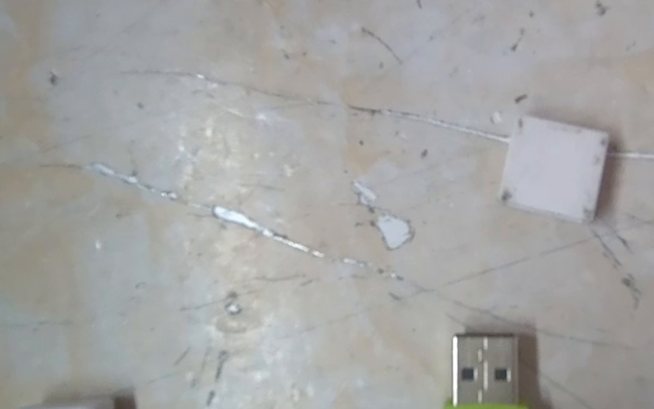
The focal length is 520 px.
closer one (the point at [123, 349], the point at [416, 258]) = point at [416, 258]
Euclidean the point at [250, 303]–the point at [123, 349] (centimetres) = 2.8
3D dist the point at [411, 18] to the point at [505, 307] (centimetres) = 5.7
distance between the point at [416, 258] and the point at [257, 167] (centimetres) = 3.7
